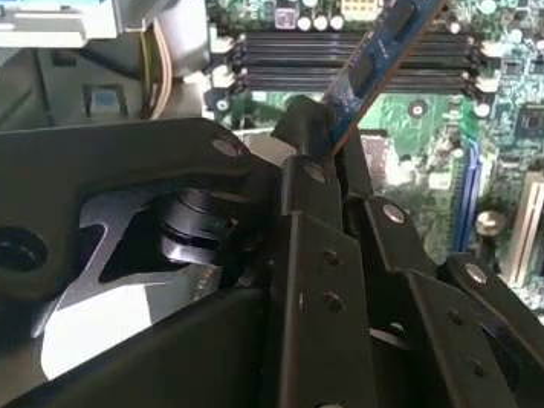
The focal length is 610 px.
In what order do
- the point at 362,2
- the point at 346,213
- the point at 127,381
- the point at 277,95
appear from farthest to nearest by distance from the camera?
the point at 277,95 → the point at 362,2 → the point at 346,213 → the point at 127,381

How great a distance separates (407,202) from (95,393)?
1.153 feet

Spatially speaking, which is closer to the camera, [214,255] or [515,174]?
[214,255]

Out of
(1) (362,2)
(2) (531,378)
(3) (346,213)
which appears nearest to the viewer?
(2) (531,378)

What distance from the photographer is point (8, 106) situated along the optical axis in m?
0.342

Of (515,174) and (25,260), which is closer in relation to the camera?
(25,260)

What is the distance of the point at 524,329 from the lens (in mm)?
105

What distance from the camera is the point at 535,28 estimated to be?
32.5cm

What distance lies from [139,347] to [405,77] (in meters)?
0.299

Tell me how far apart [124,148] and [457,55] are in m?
0.278

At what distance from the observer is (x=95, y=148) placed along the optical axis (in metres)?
0.093

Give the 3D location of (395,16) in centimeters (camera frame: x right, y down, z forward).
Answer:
(2.8, -4.3, 13.6)

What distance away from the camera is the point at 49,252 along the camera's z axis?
73 mm

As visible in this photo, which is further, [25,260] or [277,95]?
[277,95]

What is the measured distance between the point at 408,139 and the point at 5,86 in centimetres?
23.8

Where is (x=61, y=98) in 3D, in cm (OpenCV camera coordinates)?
(-13.3, -6.7, 38.4)

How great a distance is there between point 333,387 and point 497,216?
0.354 meters

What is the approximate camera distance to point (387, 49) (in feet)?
0.447

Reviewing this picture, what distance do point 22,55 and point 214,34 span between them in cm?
11.7

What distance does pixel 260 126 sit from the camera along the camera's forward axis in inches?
14.62

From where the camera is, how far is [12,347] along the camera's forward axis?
2.83 inches

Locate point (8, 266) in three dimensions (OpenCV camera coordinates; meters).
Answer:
(-0.030, 0.007, 0.070)

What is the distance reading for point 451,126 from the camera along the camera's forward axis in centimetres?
36.4
